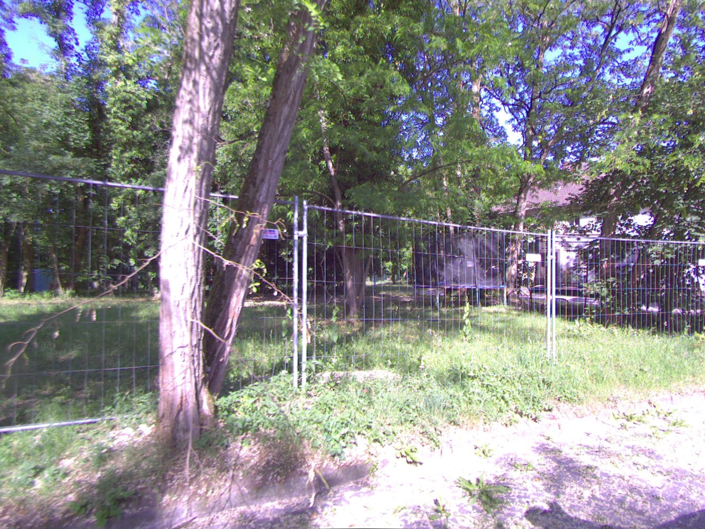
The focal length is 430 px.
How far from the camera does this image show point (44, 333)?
7.89m

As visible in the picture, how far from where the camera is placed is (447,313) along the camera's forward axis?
12764 mm

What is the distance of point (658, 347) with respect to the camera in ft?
21.4

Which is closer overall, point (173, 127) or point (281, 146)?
point (173, 127)

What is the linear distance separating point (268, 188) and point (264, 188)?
15 cm

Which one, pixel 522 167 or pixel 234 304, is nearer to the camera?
pixel 234 304

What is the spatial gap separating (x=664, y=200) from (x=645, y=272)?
1.59 meters

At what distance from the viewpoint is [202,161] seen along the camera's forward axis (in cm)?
272

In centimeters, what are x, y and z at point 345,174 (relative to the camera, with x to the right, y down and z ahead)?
(-17, -212, 1068)

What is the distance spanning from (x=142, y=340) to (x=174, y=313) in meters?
5.20

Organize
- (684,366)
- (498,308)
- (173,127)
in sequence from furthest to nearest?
(498,308) > (684,366) > (173,127)

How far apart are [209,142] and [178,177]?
293 millimetres

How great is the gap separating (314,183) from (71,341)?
6373 millimetres

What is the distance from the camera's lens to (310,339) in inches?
310

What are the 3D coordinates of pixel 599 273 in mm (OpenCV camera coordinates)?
(5992, 198, 10346)

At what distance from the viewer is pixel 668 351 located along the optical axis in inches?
241

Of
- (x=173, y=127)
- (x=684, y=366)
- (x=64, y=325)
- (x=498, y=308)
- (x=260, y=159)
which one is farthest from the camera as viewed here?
(x=498, y=308)

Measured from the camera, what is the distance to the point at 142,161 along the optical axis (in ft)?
67.4

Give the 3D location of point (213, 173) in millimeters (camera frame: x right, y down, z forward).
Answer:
(-6214, -3915, 19627)

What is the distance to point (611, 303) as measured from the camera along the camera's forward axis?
10239 millimetres

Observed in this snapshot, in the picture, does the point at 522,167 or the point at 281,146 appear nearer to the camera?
the point at 281,146

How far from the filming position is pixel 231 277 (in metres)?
3.42

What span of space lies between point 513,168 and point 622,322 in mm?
4381
